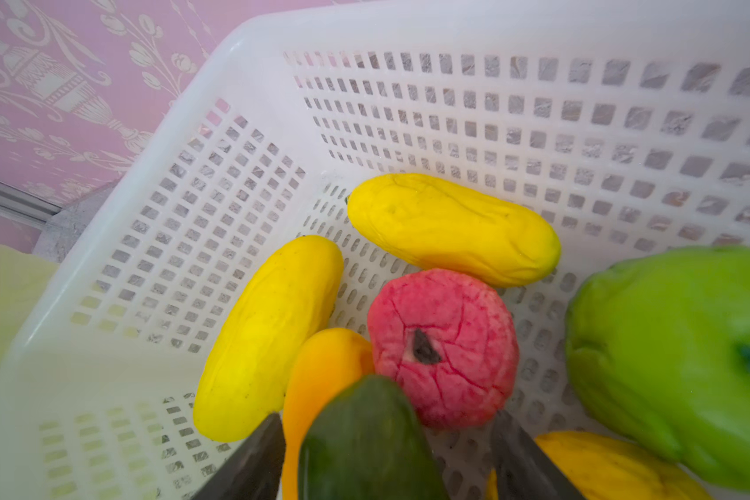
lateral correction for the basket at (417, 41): right
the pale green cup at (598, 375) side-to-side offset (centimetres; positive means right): pale green cup not visible
